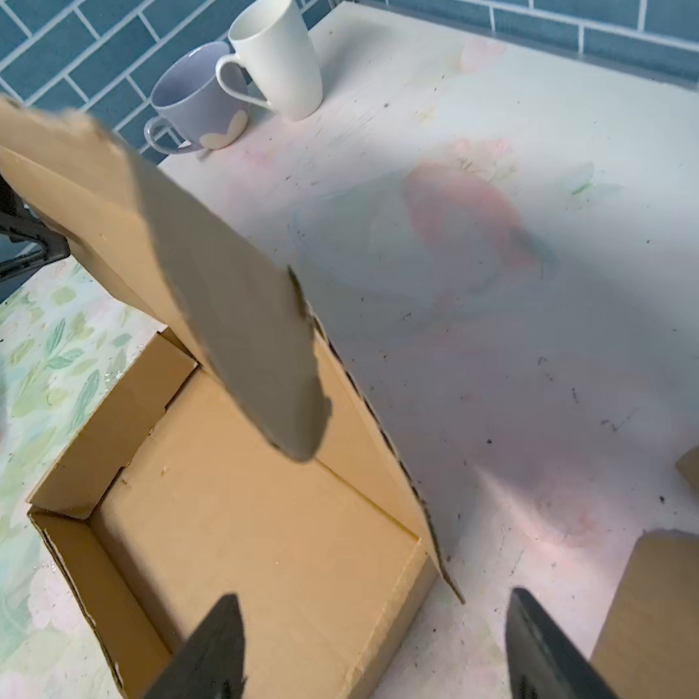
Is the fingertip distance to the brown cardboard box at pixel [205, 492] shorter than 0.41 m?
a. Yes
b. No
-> a. Yes
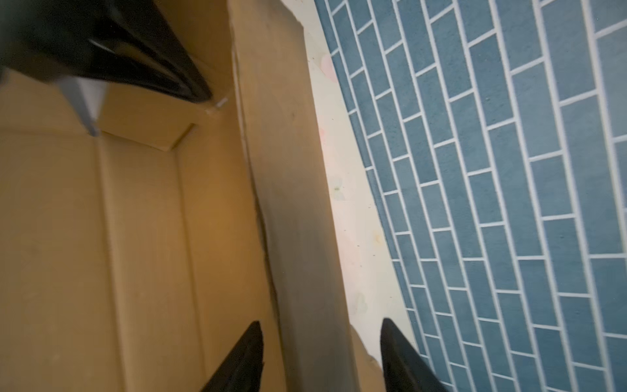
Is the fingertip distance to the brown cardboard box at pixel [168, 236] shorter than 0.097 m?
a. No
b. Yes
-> a. No
